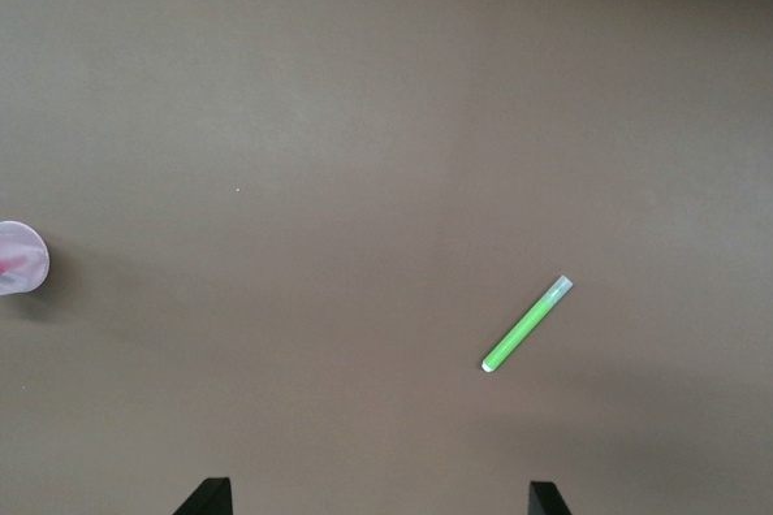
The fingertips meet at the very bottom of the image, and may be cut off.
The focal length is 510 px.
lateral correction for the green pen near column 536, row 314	right
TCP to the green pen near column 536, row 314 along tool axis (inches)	15
